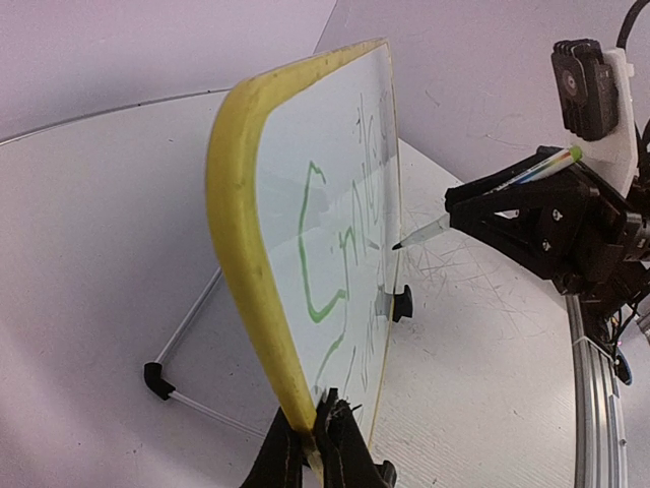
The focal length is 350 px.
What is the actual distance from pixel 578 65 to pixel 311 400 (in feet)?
0.637

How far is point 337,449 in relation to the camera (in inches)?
2.72

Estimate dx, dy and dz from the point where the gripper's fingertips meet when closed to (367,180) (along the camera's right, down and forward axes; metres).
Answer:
(0.024, -0.079, 0.066)

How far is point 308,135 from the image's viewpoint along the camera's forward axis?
0.079m

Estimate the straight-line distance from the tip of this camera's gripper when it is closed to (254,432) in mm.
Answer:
127

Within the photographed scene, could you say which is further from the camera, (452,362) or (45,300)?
(452,362)

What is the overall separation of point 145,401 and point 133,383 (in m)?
0.014

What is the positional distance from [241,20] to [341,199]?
0.561 m

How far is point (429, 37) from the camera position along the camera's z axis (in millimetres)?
628

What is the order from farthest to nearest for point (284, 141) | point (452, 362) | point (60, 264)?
point (452, 362) → point (60, 264) → point (284, 141)

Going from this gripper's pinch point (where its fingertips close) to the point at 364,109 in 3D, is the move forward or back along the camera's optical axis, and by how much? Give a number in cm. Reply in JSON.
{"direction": "forward", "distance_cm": 5.6}

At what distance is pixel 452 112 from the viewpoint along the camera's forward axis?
670mm

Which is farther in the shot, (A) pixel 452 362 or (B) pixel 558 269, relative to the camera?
(A) pixel 452 362

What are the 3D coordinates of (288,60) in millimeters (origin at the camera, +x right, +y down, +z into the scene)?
(-61, -397, 706)

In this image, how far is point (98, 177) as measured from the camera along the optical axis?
11.59 inches

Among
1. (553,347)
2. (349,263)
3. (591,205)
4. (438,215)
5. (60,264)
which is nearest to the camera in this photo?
(349,263)

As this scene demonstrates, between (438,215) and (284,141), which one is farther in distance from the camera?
(438,215)

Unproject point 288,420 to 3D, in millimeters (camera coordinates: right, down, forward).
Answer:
(-7, 45, 78)

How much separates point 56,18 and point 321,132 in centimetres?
40.6

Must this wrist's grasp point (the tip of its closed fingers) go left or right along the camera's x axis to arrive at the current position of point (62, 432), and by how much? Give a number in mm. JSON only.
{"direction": "left", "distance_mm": 146}

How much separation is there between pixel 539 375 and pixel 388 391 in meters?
0.230

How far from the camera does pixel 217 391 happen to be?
0.203 meters

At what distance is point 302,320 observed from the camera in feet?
0.252

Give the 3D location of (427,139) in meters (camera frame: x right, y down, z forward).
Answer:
(0.246, -0.218, 0.722)

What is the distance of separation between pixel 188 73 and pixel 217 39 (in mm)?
78

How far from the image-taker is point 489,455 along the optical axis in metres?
0.233

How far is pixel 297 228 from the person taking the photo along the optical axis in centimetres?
7.4
